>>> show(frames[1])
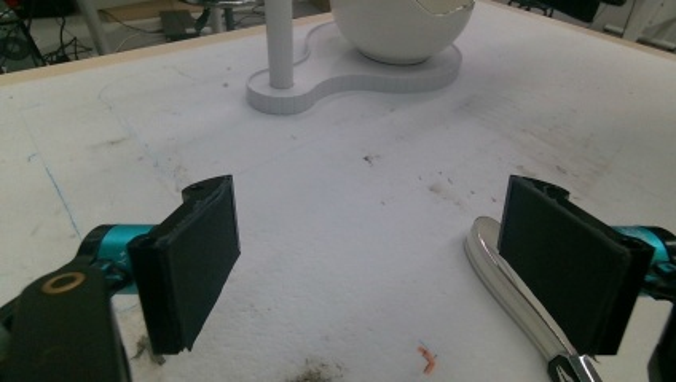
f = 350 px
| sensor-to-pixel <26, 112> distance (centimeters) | 26.0 |
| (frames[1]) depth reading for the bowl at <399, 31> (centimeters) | 29.6 |
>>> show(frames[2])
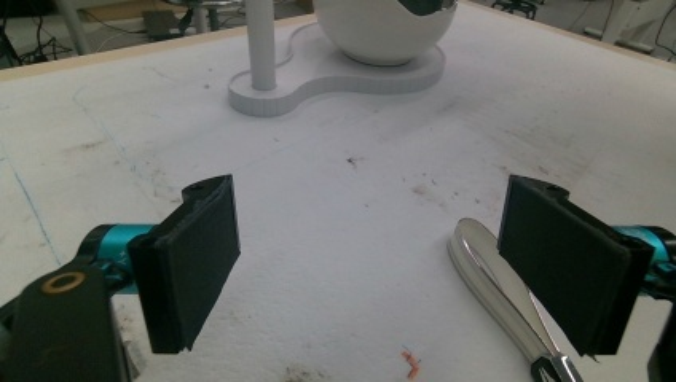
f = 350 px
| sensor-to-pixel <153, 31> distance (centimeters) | 196.8 |
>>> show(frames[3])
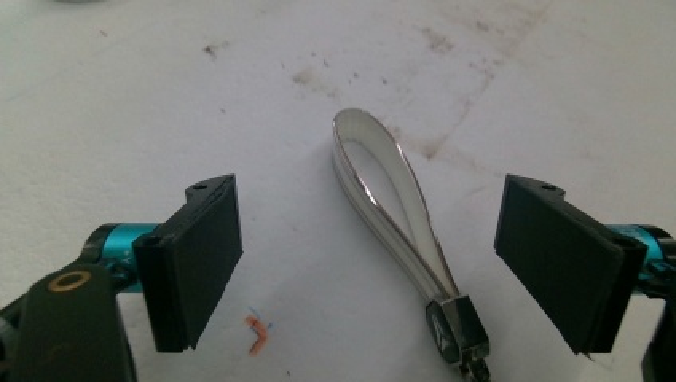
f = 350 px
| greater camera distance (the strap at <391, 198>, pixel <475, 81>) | pixel <475, 81> |
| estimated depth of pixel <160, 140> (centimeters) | 14.3 |
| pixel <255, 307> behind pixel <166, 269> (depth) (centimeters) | 4.3 |
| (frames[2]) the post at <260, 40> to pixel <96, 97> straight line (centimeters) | 14.4 |
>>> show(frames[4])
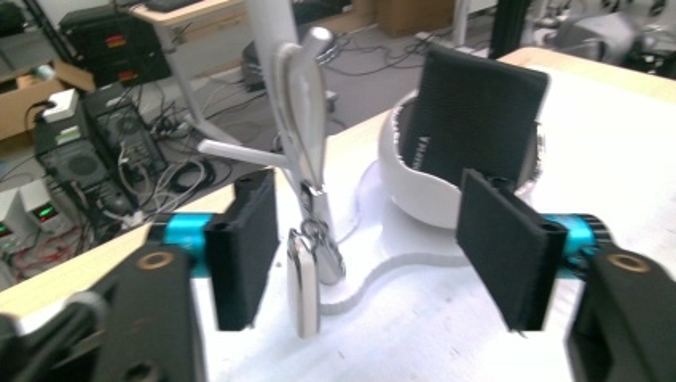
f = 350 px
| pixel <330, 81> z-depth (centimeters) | 212.0 |
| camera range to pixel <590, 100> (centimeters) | 46.9 |
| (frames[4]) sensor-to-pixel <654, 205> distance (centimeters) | 32.1 |
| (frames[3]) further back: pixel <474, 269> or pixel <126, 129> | pixel <126, 129> |
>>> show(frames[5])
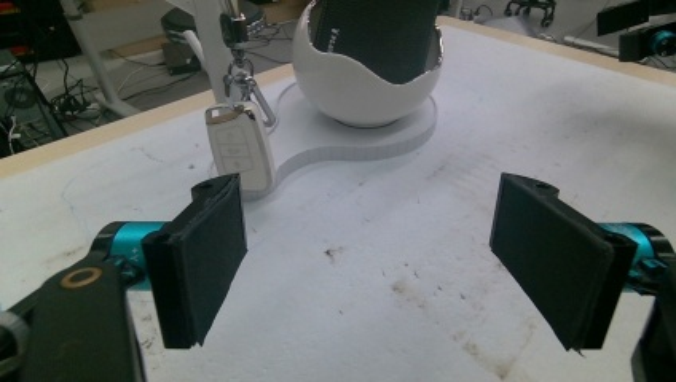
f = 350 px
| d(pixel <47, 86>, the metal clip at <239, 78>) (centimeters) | 231.5 |
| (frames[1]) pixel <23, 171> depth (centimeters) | 21.4 |
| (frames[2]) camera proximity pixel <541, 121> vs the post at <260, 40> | post at <260, 40> |
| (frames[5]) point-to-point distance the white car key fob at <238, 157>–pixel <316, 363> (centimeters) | 14.7 |
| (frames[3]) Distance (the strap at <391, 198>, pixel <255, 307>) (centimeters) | 5.9 |
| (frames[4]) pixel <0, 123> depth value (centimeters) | 192.2 |
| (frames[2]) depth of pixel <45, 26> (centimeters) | 190.6 |
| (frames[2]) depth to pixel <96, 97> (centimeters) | 27.8 |
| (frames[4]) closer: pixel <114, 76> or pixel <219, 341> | pixel <219, 341> |
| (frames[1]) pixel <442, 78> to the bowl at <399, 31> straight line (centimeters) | 7.1 |
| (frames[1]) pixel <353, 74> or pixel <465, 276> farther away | pixel <353, 74> |
